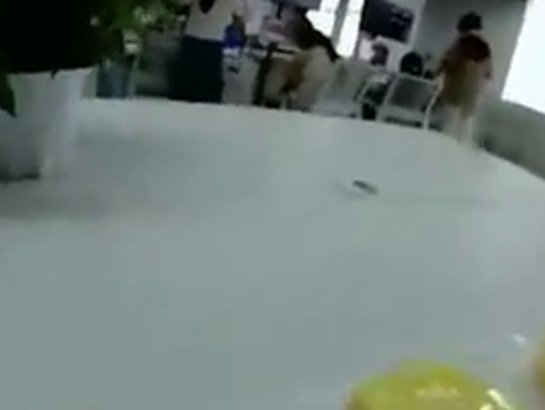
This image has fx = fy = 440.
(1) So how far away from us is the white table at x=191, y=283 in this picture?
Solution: 33.4 cm
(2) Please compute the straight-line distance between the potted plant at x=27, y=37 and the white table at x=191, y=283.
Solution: 32.1 cm
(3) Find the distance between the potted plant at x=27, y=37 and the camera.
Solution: 39.0 cm
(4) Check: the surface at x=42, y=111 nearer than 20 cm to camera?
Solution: no
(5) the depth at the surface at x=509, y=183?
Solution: 86.2 cm
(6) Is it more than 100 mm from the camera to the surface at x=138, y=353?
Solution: yes
